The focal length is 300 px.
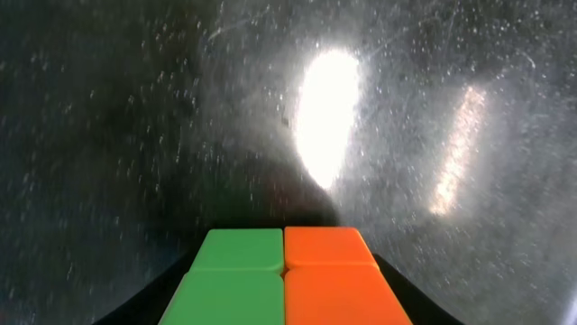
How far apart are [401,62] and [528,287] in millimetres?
134

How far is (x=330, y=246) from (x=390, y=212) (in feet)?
0.138

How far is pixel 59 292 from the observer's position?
10.0cm

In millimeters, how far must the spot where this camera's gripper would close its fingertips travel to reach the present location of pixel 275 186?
24

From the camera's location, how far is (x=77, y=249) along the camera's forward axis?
0.098 meters

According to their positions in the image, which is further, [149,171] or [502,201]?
[502,201]

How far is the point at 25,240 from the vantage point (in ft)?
0.307

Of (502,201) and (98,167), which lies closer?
(98,167)

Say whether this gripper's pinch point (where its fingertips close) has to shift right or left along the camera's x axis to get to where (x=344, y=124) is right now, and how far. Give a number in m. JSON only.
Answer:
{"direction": "right", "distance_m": 0.020}

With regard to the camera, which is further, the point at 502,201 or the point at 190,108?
the point at 502,201

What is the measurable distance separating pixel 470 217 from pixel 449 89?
57 mm

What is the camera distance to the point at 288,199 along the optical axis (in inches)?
4.29

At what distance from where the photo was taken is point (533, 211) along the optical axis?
5.29 inches

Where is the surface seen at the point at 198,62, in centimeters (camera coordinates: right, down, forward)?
(-2.7, -3.2, 9.1)

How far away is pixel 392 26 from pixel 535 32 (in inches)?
2.32

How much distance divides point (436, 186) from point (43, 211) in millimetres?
141

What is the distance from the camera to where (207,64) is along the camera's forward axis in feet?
0.300

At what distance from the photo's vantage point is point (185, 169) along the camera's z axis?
9.8 centimetres

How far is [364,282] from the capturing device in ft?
0.242

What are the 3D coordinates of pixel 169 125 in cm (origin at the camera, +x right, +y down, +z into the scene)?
(-3.8, -1.3, 9.4)

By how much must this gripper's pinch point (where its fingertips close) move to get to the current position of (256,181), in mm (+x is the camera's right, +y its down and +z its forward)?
(-11, -25, 5)

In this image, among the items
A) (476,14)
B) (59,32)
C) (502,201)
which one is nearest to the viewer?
(59,32)

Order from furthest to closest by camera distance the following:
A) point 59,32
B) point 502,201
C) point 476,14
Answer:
point 502,201 → point 476,14 → point 59,32

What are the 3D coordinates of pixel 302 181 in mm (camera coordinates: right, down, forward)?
(6, 6, 108)

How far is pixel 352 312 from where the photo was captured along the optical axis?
6.3 centimetres

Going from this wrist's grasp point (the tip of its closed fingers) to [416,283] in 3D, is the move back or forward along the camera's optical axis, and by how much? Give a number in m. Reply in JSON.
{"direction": "forward", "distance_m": 0.032}

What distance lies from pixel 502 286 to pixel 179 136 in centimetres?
16.3
